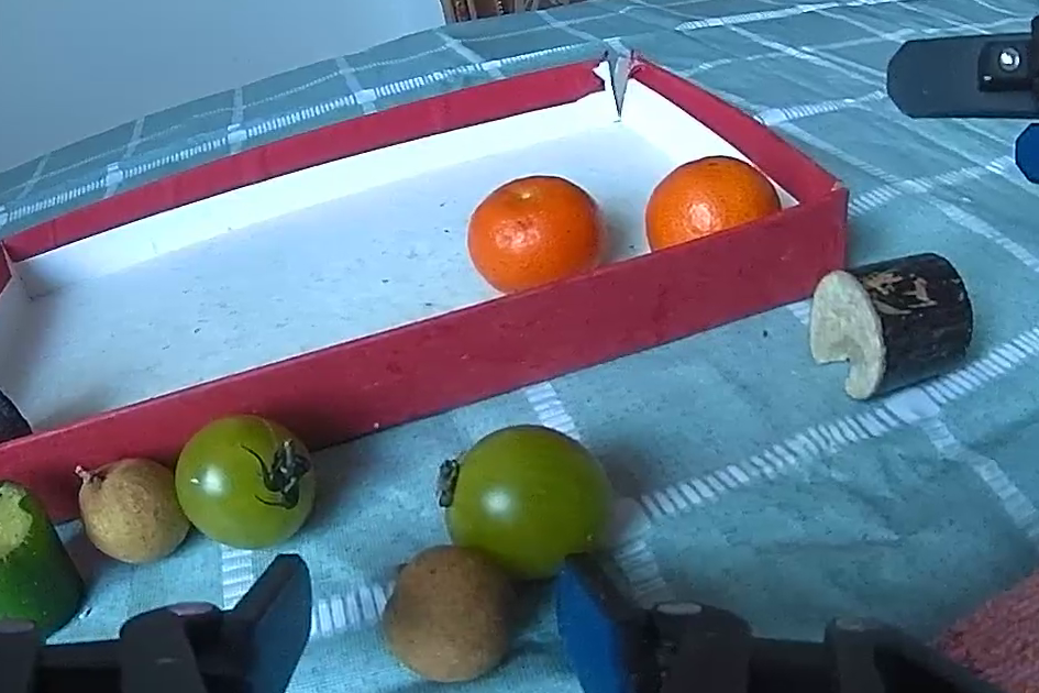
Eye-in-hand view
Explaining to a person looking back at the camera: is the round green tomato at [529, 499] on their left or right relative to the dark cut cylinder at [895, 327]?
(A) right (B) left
(A)
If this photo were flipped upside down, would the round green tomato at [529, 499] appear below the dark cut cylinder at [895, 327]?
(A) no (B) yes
(A)
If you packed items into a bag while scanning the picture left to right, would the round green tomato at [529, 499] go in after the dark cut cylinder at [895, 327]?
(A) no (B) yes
(A)
